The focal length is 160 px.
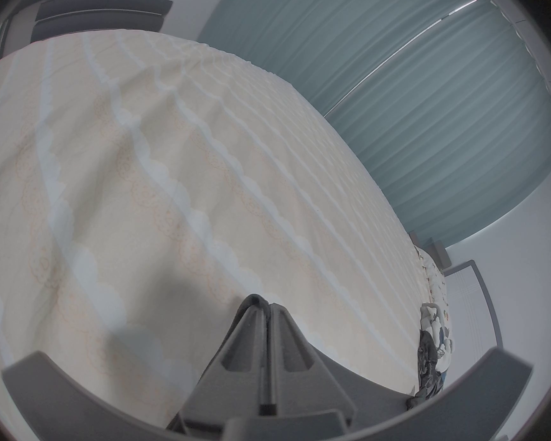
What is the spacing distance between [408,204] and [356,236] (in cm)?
143.7

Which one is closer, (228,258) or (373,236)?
(228,258)

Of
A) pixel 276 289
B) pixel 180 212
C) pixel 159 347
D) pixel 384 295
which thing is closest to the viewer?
pixel 159 347

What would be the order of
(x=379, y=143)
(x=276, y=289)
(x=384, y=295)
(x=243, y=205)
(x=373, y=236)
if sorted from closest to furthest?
(x=276, y=289)
(x=243, y=205)
(x=384, y=295)
(x=373, y=236)
(x=379, y=143)

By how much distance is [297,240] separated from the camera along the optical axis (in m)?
0.180

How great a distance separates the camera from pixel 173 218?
0.102 metres

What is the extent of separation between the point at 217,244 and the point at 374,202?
25.12 inches

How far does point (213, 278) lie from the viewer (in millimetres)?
104

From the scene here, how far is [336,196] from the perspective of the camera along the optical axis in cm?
32.1

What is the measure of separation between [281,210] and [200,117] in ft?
0.495

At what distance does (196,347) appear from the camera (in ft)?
0.247

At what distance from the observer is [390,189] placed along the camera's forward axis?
1.273 meters

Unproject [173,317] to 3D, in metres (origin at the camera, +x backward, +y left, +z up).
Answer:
(-0.076, 0.058, -0.056)

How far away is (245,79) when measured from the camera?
1.215ft

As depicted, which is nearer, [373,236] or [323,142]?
[373,236]

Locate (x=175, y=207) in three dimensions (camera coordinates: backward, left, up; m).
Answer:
(-0.106, 0.072, 0.010)

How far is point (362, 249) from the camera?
0.291 m

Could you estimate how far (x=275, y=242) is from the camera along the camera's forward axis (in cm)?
15.8

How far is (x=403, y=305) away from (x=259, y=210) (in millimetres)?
456

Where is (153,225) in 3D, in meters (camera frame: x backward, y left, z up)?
(-0.091, 0.079, -0.003)

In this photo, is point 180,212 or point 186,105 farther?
point 186,105

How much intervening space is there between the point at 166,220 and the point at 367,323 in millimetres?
276

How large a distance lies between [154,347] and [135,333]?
0.042 ft
